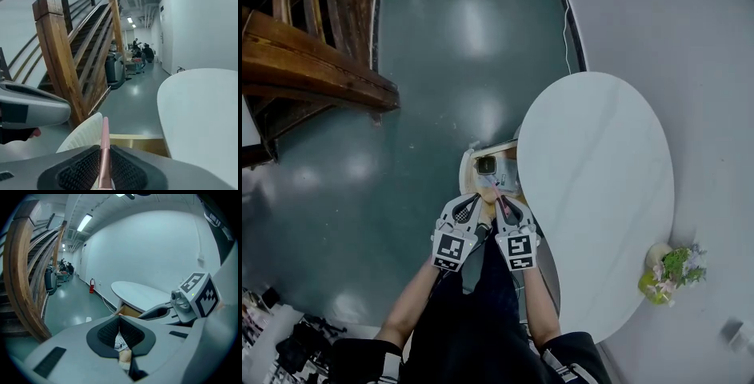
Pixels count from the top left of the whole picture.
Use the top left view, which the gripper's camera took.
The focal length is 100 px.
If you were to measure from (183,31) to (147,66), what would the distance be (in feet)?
8.72

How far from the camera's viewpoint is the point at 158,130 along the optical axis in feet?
3.62

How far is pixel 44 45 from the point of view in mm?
559

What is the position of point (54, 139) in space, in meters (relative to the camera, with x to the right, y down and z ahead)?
(-0.789, 0.557, 1.031)

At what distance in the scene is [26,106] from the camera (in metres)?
0.07

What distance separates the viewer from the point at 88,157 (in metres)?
0.07

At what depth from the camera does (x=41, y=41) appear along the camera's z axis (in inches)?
21.66

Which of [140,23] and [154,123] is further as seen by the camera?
[140,23]

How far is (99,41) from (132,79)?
5.089 ft

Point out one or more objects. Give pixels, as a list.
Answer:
- pink pen [103,153]

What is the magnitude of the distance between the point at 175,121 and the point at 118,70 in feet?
6.93

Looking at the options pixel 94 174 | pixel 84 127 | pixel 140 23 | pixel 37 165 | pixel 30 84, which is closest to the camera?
pixel 37 165

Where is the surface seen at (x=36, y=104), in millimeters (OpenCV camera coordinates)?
(-74, 8, 73)

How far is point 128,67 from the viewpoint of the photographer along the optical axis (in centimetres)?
304.4

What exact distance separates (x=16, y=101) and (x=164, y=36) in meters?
3.52

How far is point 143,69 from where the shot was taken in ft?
11.41

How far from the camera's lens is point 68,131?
113.0 centimetres

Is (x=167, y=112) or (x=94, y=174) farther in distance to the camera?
(x=167, y=112)
